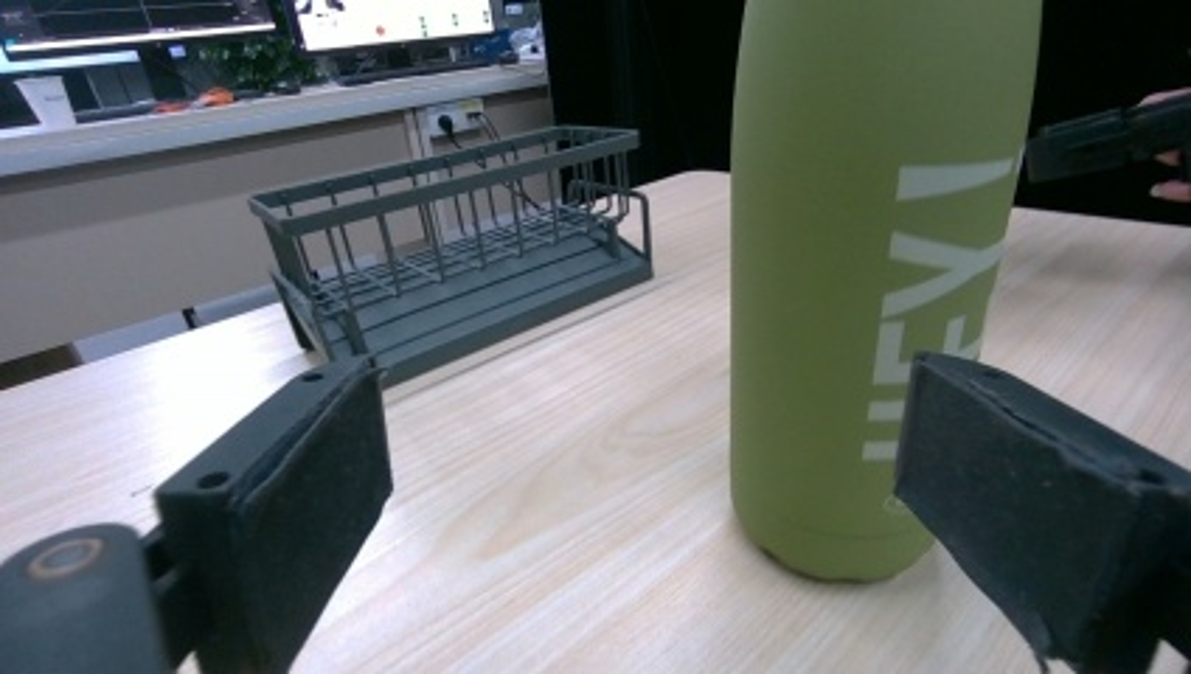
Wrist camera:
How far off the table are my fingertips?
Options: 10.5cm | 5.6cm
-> 10.5cm
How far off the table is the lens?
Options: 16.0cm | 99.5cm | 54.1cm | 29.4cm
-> 16.0cm
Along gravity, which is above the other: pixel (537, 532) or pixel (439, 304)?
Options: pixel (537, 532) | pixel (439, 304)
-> pixel (439, 304)
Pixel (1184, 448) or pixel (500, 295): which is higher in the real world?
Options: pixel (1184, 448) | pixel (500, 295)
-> pixel (500, 295)
